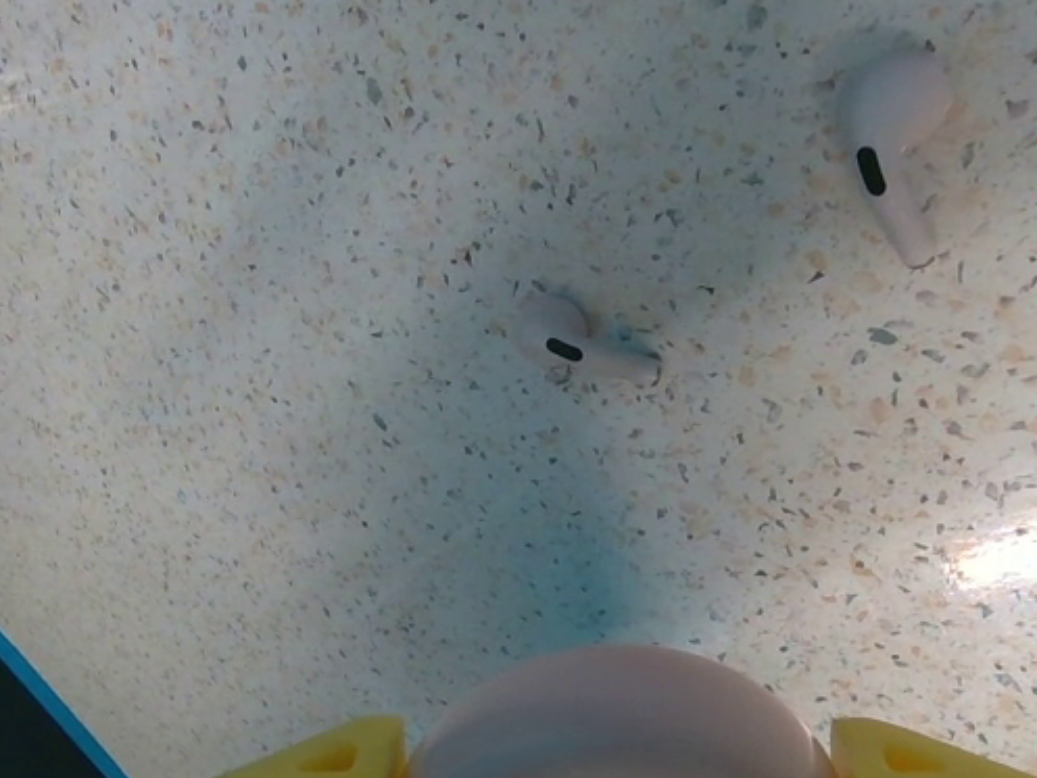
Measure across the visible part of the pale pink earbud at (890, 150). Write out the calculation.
Physical size ≈ 2.6 cm
Opposite edges: (882, 229), (902, 50)
Size in the image = √((902 − 882)² + (229 − 50)²) = 180 px
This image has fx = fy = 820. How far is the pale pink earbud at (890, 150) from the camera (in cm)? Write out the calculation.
Depth = focal length × physical size ÷ size in the image = 820 × 2.6 ÷ 180 = 11.8 cm
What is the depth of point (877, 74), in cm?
12.3
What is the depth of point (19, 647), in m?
0.468
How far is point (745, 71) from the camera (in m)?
0.137
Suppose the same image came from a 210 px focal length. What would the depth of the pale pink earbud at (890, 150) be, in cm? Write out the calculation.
Depth = focal length × physical size ÷ size in the image = 210 × 2.6 ÷ 180 = 3.0 cm
